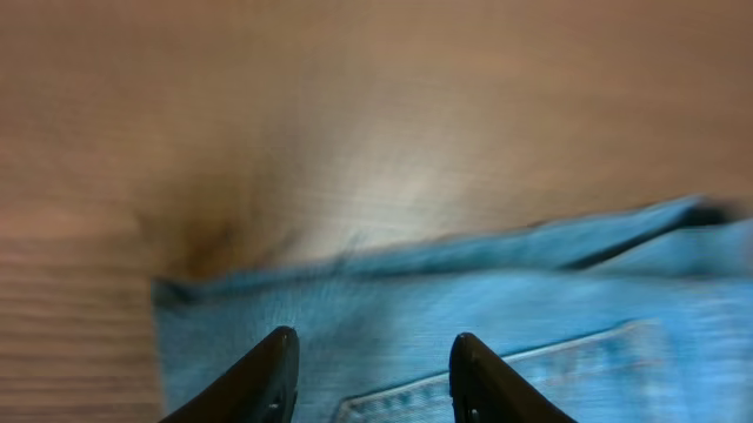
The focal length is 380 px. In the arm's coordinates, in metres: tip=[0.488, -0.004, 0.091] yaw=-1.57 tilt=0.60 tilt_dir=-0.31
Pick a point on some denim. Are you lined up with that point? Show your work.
Denim: pixel (472, 293)
Spot straight below the gripper: (335, 300)
Gap right in the image ≈ 0.073 m
Gap up in the image ≈ 0.003 m
Image right, in the arm's axes = (cos(yaw), sin(yaw)) = (cos(-1.57), sin(-1.57)) = (0.001, -1.000)
Image up, in the arm's axes = (-sin(yaw), cos(yaw)) = (1.000, 0.001)
Move = gap right × image right + gap up × image up = 0.073 × (0.001, -1.000) + 0.003 × (1.000, 0.001) = (0.003, -0.073) m
Target = tip + move = (0.488, -0.004) + (0.003, -0.073) = (0.491, -0.077) m
Length of the move = √(0.003² + (-0.073)²) = 0.073 m
Lined up (within 0.02 m)? 0.073 ≥ 0.02, so no
